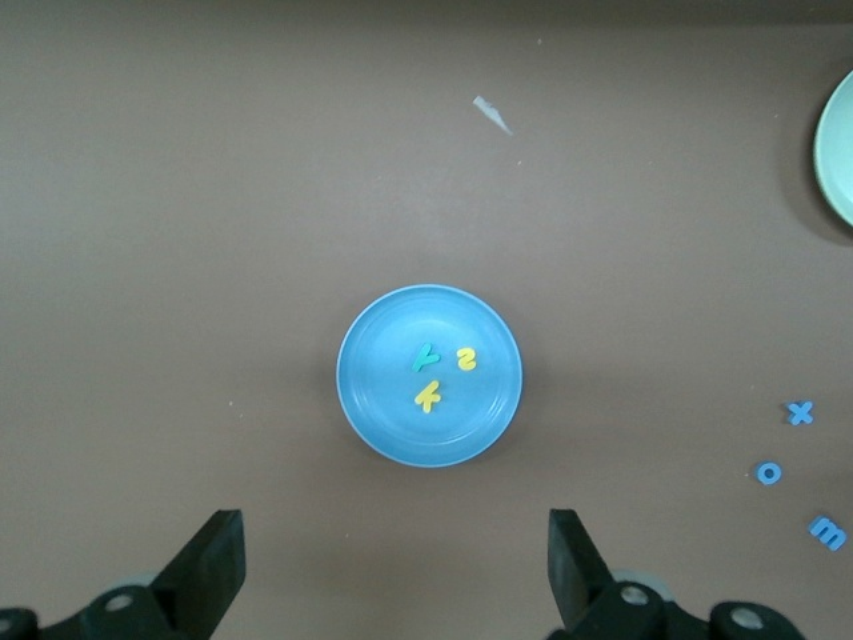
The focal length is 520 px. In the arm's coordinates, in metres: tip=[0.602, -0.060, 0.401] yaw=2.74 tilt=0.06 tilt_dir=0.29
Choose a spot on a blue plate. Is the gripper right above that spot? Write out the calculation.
Blue plate: pixel (400, 414)
Where the gripper would land: (439, 336)
Error right in the image: about -0.043 m
Error up in the image: about -0.085 m
Image right, in the arm's axes = (cos(yaw), sin(yaw)) = (cos(2.74), sin(2.74)) = (-0.920, 0.391)
Image up, in the arm's axes = (-sin(yaw), cos(yaw)) = (-0.391, -0.920)
Move = error right * image right + error up * image up = -0.043 * (-0.920, 0.391) + (-0.085) * (-0.391, -0.920) = (0.073, 0.061) m
Goal = tip + move = (0.602, -0.060) + (0.073, 0.061) = (0.675, 0.001) m
Distance to move = sqrt(0.073^2 + 0.061^2) = 0.095 m
Lined up (within 0.02 m)? 0.095 >= 0.02, so no
